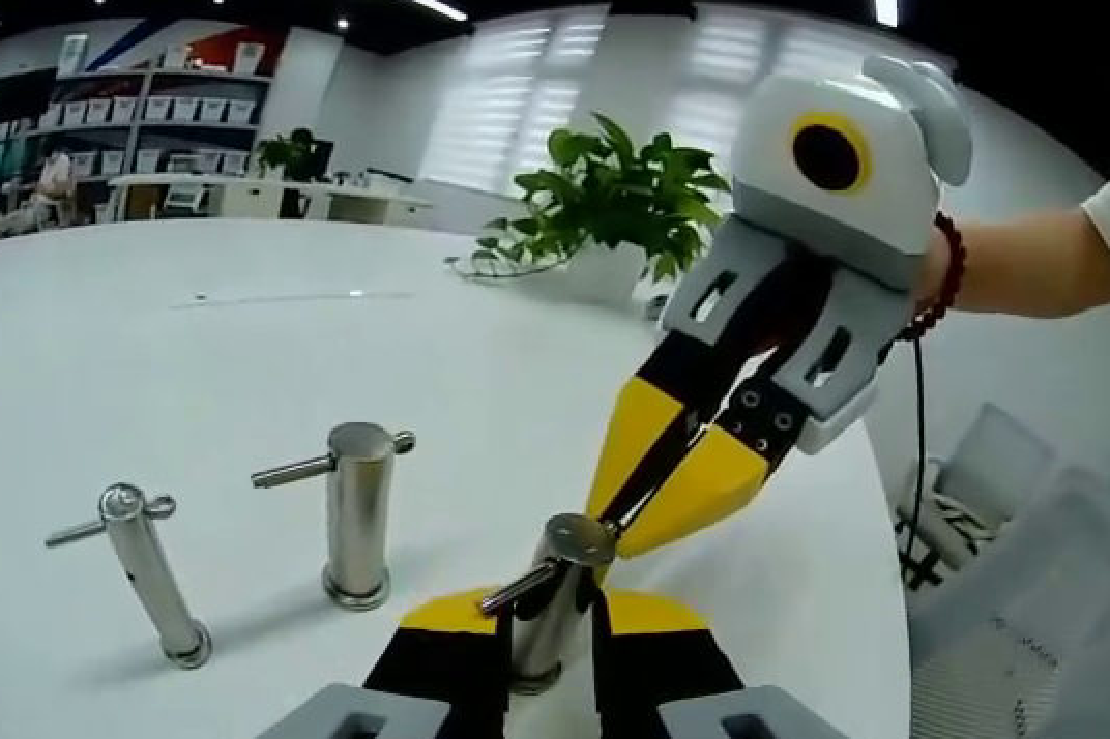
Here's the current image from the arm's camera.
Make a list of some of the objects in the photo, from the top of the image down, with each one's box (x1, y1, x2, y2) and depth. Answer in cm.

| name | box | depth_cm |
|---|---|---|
| white window blind | [420, 8, 605, 195] | 297.4 |
| white storage bin | [226, 99, 255, 124] | 312.5 |
| green potted plant | [449, 114, 731, 302] | 69.3 |
| green potted plant | [257, 128, 315, 182] | 246.6 |

